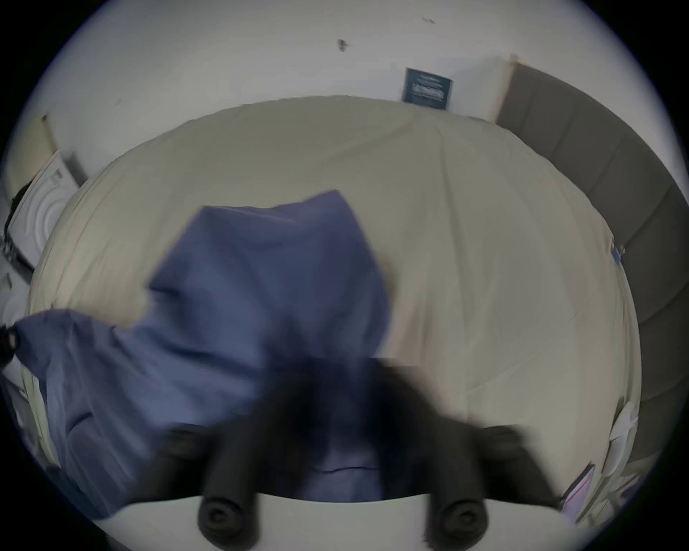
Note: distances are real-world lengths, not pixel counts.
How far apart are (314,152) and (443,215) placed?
169mm

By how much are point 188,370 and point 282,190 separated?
0.170m

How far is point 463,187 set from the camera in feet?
0.646

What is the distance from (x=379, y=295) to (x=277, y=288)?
0.212ft

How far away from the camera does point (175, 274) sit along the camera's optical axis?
11.9 cm

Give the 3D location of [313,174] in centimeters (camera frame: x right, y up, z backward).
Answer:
(-3.3, 10.6, -19.6)

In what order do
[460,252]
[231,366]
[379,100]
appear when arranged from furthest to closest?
[379,100], [460,252], [231,366]

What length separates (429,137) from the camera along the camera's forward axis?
26.7 centimetres

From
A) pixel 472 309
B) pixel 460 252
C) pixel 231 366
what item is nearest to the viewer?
pixel 231 366

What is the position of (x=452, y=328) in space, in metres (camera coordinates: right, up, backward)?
(0.073, -0.035, -0.122)

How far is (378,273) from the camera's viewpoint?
0.446 ft

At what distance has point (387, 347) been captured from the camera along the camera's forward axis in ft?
0.378

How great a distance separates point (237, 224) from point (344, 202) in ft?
0.297

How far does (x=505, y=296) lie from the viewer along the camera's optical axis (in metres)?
0.133

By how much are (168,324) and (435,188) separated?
265mm

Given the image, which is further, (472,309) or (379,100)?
(379,100)

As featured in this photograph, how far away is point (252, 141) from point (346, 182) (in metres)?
0.196

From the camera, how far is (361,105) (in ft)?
1.257

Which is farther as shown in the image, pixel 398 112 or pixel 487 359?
pixel 398 112

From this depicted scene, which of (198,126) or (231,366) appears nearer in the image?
(231,366)

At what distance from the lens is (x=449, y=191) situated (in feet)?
0.624

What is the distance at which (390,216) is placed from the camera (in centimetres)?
16.7

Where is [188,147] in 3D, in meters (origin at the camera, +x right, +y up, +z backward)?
(-0.309, 0.254, -0.272)
